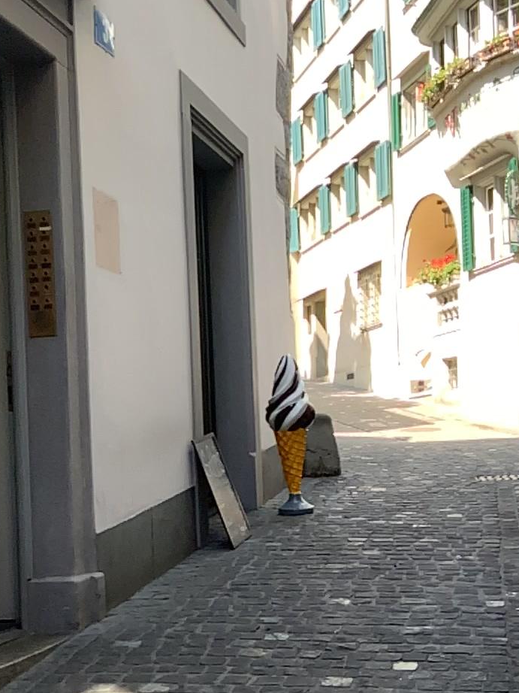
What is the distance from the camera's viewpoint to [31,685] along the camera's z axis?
12.9 ft

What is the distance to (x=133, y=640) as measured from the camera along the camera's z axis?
443cm

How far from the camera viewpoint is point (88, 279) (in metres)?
4.98

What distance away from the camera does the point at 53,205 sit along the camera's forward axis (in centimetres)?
490

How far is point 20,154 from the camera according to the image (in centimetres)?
497
